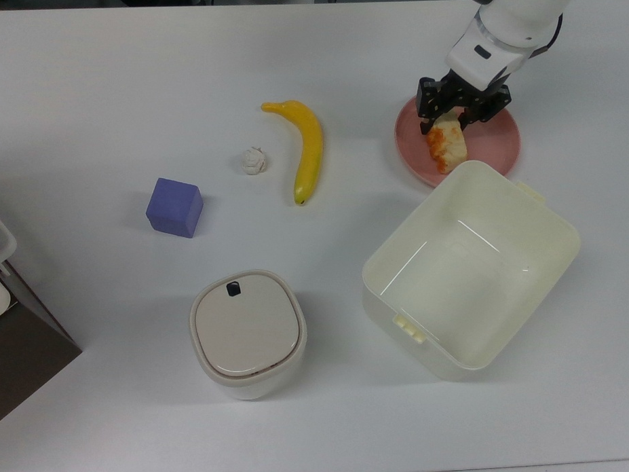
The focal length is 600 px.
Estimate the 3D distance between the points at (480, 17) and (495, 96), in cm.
16.0
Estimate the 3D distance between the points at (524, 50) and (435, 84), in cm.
13.9
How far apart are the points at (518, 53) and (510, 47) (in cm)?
1.3
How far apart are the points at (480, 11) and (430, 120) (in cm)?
19.6
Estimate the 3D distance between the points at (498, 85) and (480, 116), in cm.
10.3
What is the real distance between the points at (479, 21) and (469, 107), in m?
0.167
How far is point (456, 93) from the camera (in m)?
0.861
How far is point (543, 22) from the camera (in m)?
0.715
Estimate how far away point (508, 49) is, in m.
0.747
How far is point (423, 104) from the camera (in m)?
0.876
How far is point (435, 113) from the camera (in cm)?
89.5
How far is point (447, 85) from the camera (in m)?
0.848
